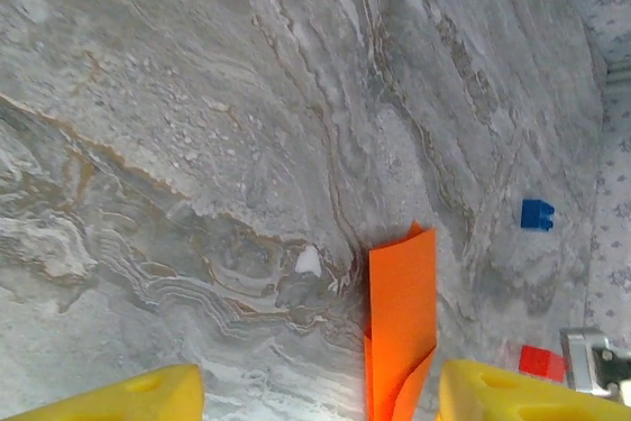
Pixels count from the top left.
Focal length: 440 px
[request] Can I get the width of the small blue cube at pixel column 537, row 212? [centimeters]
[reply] 3.4 cm
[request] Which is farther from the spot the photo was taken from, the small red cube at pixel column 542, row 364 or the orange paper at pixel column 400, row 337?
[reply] the small red cube
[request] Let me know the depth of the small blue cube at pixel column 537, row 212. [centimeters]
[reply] 47.6 cm
